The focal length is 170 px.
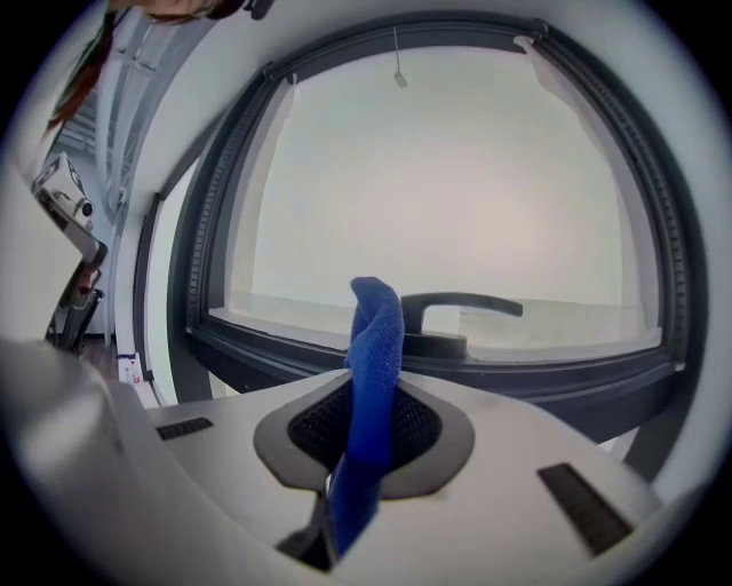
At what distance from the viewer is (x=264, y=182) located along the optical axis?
318mm

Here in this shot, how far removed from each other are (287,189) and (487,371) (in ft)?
1.332

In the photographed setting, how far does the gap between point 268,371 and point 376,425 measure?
0.497 ft

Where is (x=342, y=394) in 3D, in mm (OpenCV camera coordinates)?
(-13, 56, 81)

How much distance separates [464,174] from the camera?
189mm

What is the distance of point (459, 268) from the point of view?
18.8 centimetres

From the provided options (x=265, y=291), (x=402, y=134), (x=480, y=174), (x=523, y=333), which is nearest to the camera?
(x=523, y=333)

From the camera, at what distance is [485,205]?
179mm

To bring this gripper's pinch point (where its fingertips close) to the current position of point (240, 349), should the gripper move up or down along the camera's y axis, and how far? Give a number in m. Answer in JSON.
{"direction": "down", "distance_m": 0.031}

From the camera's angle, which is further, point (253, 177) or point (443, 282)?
point (253, 177)

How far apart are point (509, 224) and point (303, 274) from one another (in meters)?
0.295

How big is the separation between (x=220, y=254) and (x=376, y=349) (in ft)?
1.312

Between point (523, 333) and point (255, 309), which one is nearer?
point (523, 333)

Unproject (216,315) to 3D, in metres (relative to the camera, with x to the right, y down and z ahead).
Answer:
(-0.297, 0.055, 0.277)

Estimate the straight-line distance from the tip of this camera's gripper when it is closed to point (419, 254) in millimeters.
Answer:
154

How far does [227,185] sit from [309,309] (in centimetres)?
34.9

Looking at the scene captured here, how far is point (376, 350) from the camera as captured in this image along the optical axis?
0.087 metres

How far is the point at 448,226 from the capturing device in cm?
19.4

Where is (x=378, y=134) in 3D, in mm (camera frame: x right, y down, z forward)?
(19, -261, 236)

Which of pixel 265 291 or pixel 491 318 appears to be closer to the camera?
pixel 491 318

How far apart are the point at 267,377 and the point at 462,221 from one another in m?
0.309

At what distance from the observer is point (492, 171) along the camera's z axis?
0.576ft

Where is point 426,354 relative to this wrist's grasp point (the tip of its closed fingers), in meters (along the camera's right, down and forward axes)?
(0.065, 0.012, 0.050)

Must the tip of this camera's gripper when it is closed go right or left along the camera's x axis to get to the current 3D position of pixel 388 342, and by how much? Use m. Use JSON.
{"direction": "right", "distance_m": 0.019}

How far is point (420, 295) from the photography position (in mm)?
170

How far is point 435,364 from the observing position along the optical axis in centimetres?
14.4

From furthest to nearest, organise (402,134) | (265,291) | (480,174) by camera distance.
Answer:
(265,291)
(402,134)
(480,174)
